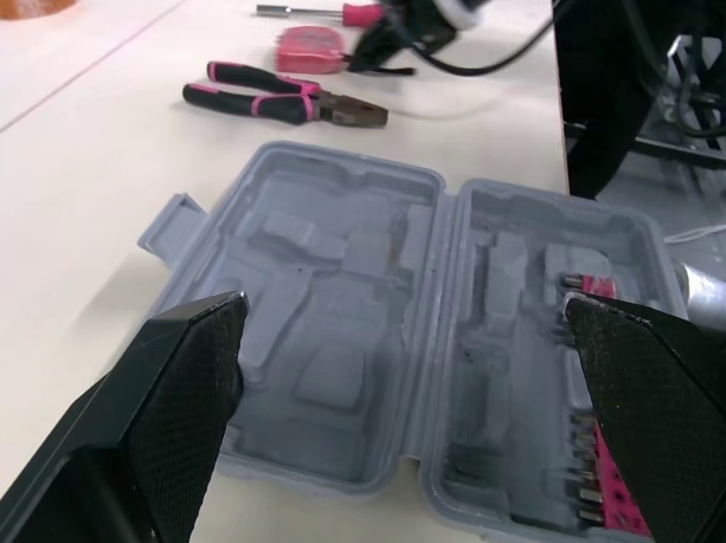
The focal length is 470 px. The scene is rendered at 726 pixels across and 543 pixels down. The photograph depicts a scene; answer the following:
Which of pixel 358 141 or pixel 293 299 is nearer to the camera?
pixel 293 299

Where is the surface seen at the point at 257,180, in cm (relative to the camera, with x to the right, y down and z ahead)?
(-6.3, -5.5, 28.0)

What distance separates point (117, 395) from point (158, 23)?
0.491m

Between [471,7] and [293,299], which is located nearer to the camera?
[293,299]

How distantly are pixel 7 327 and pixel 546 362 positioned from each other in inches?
9.86

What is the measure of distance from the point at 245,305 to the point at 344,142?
255 millimetres

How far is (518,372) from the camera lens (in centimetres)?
21.2

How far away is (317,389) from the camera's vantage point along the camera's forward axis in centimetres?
20.0

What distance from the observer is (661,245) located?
264mm

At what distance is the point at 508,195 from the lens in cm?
27.7

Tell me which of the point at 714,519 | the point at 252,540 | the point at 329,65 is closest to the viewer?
the point at 714,519

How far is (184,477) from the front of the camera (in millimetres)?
69

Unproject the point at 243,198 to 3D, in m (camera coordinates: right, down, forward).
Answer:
(-0.069, -0.042, 0.268)

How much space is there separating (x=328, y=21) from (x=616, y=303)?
18.46 inches

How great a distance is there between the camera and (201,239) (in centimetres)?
23.8

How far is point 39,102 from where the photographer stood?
342mm

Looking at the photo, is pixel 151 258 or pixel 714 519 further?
pixel 151 258

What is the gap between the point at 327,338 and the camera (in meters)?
0.217

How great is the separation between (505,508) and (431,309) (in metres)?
0.090

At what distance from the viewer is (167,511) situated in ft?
0.211

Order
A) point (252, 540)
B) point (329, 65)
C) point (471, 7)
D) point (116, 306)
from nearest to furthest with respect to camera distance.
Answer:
point (252, 540) → point (116, 306) → point (471, 7) → point (329, 65)

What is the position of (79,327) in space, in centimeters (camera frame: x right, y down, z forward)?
(-13.2, 2.6, 21.6)

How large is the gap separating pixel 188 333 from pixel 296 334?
0.481ft
